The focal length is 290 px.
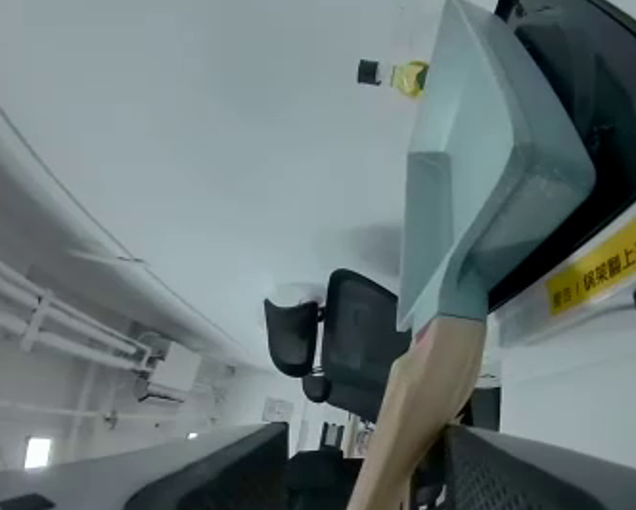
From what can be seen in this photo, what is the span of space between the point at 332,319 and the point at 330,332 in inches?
2.65

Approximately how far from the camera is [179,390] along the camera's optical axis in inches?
135.46

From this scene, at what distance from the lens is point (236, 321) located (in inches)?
84.39

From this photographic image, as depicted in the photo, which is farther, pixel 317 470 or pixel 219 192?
pixel 317 470

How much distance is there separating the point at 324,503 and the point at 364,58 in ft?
6.24

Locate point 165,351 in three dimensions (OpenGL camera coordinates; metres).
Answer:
(-1.811, -1.080, -3.158)

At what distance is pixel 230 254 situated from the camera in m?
1.19

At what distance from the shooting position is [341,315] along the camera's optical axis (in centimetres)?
88.2

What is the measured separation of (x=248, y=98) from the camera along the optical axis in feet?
1.80

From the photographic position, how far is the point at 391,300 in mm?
763

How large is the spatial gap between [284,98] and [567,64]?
0.51 m

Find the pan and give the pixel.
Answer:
(485, 181)

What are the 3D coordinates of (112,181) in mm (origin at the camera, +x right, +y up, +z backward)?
(-714, 265, -924)

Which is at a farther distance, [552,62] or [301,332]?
[301,332]

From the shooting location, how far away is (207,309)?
2.06 metres

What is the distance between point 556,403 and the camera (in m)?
0.14

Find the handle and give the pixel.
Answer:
[389,487]

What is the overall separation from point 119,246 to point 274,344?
1075 mm

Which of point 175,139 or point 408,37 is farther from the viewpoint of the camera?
point 175,139
